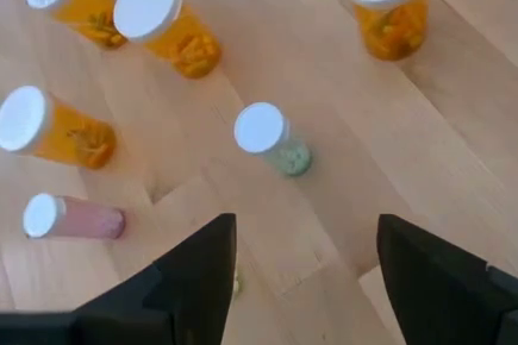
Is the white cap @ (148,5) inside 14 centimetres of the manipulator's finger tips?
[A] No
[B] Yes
A
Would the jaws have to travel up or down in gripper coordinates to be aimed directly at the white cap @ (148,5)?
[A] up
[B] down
A
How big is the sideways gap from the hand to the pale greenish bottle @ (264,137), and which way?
1.5 centimetres left.
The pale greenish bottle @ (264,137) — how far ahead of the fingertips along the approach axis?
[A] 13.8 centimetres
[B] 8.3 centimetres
B
